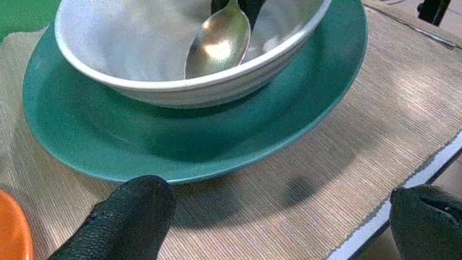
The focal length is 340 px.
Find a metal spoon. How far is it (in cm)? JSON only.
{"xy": [220, 43], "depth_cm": 20.2}
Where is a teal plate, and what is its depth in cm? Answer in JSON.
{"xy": [112, 137], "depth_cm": 19.9}
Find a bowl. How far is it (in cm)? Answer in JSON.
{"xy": [129, 18], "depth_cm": 22.7}
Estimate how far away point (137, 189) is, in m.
0.081
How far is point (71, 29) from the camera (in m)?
0.195
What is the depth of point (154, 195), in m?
0.086
